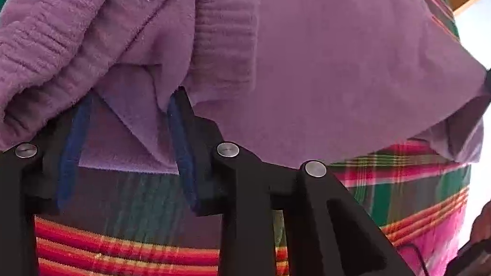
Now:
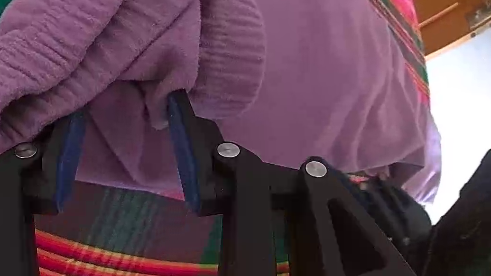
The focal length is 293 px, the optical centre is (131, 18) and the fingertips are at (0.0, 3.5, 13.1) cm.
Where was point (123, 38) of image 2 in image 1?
[118, 18]
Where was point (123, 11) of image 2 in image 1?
out of view
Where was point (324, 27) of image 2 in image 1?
out of view
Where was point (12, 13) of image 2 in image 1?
[12, 5]
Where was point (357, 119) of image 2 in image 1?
[385, 76]
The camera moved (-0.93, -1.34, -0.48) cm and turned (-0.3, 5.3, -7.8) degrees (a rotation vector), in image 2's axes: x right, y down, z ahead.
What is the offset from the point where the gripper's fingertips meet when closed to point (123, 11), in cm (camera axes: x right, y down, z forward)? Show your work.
Match in image 1: out of view, so can't triangulate
Depth ≈ 11.3 cm
Right of the camera = (x − centre x) × depth ÷ focal length = (123 − 131) × 11.3 ÷ 293 = -0.3 cm
Down from the camera = (y − centre y) × depth ÷ focal length = (11 − 18) × 11.3 ÷ 293 = -0.3 cm
Offset = (right, down, depth) − fingertips = (-0.3, -0.3, 11.3) − (0.0, 3.5, 13.1) = (-0.3, -3.8, -1.8) cm
Is that point where the fingertips would close? no
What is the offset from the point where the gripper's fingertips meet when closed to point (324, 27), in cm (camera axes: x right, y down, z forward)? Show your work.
Match in image 1: out of view, so can't triangulate
Depth ≈ 19.5 cm
Right of the camera ≈ 15.3 cm
Down from the camera ≈ 0.7 cm
Offset = (right, down, depth) − fingertips = (15.3, 0.7, 19.5) − (0.0, 3.5, 13.1) = (15.3, -2.8, 6.4) cm
Is that point where the fingertips would close? no
